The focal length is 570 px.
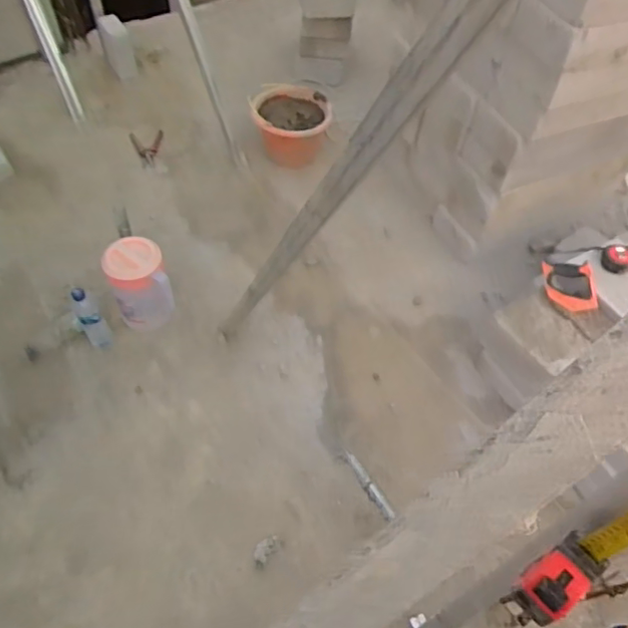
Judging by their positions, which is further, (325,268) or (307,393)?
(325,268)

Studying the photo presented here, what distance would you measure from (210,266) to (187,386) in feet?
1.378

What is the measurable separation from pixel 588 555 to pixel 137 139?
7.413 ft

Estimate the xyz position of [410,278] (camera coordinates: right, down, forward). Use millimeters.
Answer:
(359, -132, 2109)

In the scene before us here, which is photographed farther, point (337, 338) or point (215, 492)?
point (337, 338)

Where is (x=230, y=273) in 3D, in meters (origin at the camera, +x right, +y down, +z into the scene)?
(-0.282, -0.137, 1.913)

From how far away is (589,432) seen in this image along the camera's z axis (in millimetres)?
121

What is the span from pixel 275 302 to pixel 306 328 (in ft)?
0.497

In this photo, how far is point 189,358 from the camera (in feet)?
5.618

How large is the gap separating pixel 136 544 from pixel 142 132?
1.661 meters

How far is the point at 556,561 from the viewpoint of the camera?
1.662 feet

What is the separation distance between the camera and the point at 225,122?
2233 millimetres

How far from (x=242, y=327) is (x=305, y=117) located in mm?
923

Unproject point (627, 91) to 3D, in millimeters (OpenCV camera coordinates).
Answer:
(850, -602, 1541)

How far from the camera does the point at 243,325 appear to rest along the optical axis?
1790mm

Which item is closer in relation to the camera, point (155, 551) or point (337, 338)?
point (155, 551)

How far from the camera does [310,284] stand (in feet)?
6.251

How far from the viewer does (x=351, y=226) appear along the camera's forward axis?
1957mm

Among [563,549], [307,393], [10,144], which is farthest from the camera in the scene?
[10,144]

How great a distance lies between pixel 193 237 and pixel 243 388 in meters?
0.530

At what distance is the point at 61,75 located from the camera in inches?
96.95

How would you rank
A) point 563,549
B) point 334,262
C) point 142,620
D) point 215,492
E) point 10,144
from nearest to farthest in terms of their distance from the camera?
point 563,549 → point 142,620 → point 215,492 → point 334,262 → point 10,144

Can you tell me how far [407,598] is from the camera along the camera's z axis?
0.143 metres
